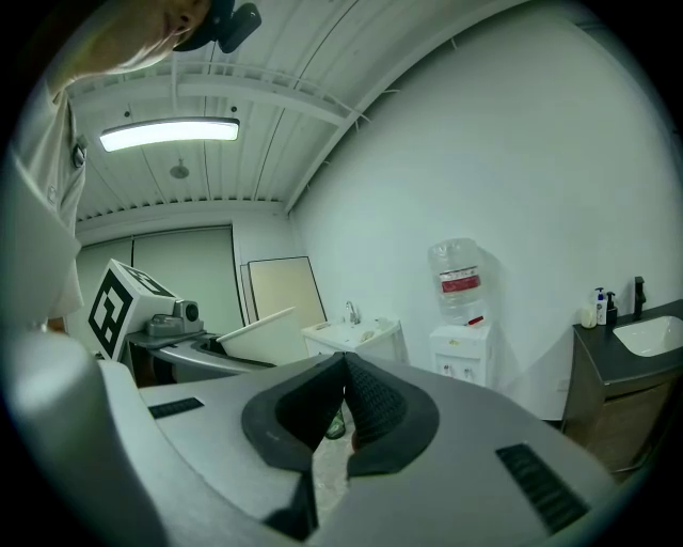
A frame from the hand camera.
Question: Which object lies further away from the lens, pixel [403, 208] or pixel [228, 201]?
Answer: pixel [228, 201]

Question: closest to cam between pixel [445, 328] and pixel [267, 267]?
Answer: pixel [445, 328]

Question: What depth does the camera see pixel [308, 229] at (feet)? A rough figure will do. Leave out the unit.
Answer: 7

